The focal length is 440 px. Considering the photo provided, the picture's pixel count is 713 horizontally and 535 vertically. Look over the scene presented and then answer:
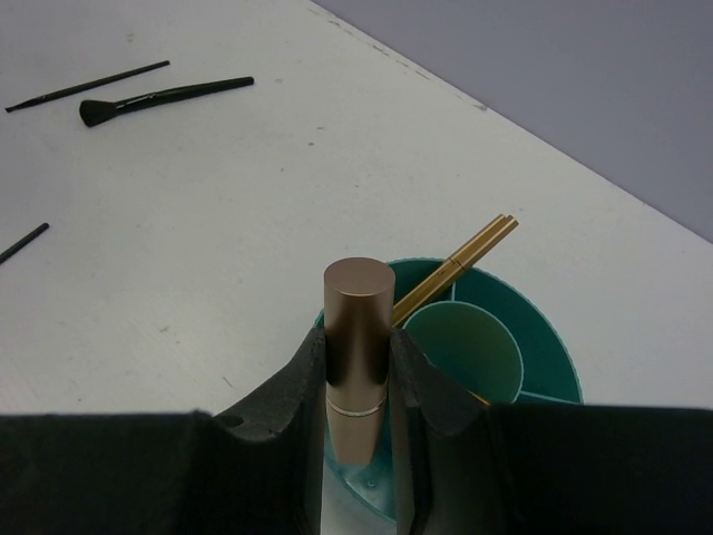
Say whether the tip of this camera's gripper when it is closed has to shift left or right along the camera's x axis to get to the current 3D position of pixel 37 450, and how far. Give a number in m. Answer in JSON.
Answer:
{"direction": "left", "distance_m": 0.022}

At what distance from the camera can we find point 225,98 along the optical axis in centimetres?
46.5

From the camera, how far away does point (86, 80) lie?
0.452 m

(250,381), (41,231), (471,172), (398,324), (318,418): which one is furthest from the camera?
(471,172)

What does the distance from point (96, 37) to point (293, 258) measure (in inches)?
14.80

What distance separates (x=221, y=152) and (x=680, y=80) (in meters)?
0.424

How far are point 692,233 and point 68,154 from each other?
613 mm

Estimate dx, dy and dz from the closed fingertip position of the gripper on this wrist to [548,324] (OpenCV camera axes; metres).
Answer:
(0.110, 0.008, 0.103)

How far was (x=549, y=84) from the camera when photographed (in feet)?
1.502

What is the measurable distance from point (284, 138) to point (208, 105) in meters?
0.092

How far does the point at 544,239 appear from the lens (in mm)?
415

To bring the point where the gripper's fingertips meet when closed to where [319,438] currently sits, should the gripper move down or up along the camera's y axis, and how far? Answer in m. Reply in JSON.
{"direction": "down", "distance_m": 0.021}

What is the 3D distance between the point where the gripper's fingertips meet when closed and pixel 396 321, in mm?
111

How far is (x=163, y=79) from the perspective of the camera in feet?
1.537

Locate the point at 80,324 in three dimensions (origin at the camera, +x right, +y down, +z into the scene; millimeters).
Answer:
(-201, 39, 310)

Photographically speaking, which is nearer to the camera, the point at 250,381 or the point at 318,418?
the point at 318,418

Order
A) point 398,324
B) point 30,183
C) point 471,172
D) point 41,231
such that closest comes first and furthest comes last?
point 398,324 → point 41,231 → point 30,183 → point 471,172

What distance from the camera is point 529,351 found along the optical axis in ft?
0.887

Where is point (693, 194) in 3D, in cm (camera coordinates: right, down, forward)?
(32.9, -7.5, 42.9)

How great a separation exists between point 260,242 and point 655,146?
15.42 inches

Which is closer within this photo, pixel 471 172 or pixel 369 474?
pixel 369 474

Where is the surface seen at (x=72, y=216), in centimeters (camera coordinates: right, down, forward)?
(-23.9, -4.5, 35.9)

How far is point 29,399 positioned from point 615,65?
21.56 inches

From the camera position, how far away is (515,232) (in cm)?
41.5

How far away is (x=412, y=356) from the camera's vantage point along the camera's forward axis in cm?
11.5

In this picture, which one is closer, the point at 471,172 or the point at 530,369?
the point at 530,369

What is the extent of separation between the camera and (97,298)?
0.323m
